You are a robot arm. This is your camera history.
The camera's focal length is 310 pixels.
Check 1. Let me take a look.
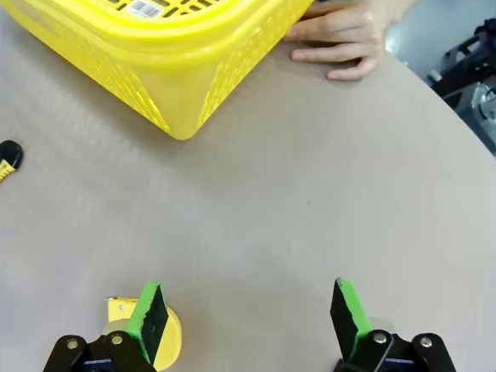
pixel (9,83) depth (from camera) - 251 mm
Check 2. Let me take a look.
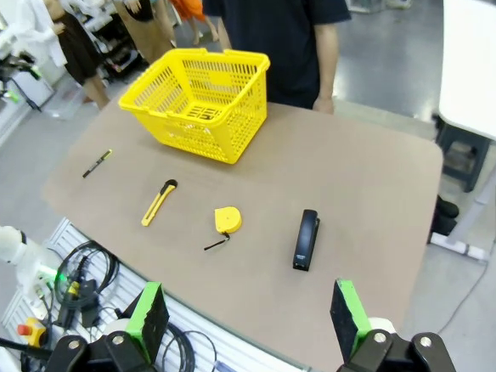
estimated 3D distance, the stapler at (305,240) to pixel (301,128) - 349 mm
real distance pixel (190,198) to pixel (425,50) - 2698 mm
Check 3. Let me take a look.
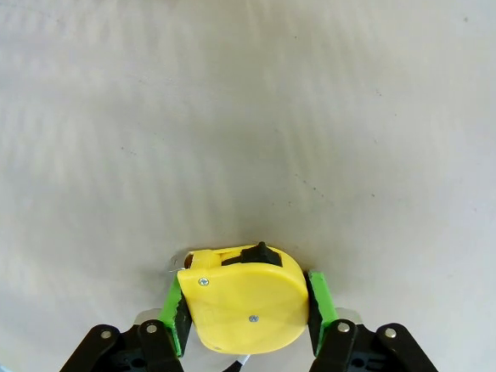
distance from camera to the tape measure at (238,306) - 121 mm
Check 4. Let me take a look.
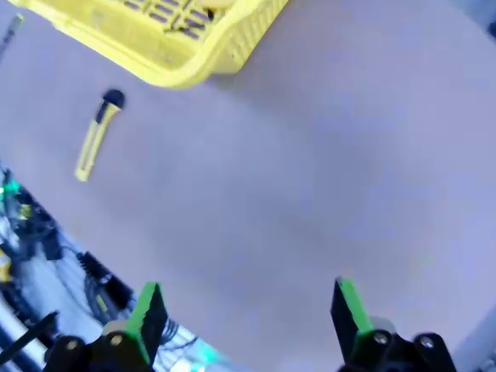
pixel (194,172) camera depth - 388 mm
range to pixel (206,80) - 366 mm
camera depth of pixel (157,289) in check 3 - 153 mm
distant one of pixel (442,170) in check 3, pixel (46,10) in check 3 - Pixel (442,170) in check 3
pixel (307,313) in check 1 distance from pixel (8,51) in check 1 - 429 mm
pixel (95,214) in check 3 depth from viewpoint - 137 mm
